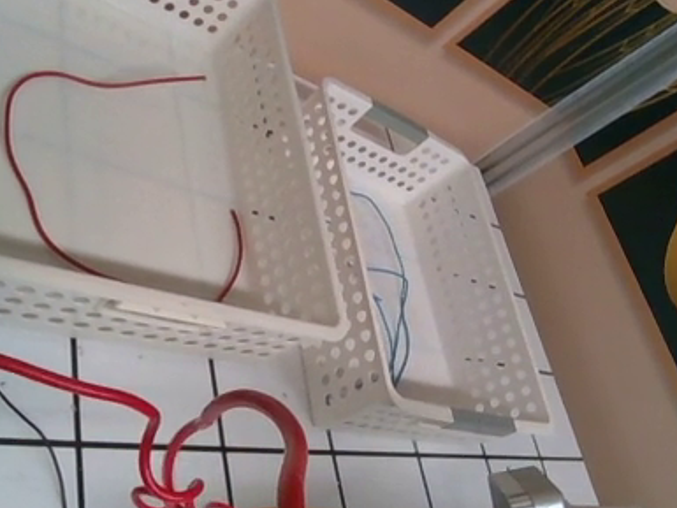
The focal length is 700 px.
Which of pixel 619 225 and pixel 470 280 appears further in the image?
pixel 619 225

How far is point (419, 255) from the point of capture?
721 millimetres

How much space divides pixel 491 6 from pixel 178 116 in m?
0.364

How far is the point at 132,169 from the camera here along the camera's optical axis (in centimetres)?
49.1

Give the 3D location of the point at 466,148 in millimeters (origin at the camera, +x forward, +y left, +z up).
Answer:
(956, -169, 140)

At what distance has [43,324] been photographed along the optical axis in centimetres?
36.8

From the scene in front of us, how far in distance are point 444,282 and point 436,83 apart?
0.256 m

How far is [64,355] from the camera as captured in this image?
1.260 feet

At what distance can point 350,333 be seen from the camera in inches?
19.19

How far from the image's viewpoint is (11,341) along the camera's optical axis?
0.364 meters

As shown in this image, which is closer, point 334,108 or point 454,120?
point 334,108

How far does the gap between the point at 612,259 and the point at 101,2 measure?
644mm

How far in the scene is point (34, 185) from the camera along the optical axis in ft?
1.388

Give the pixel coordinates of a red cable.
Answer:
(14, 166)

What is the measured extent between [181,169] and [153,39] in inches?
5.09

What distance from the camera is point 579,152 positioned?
0.926 m

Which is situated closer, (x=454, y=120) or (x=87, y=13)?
(x=87, y=13)

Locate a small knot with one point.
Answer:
(167, 500)

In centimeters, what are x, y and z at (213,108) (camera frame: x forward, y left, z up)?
(59.4, 10.7, 12.4)
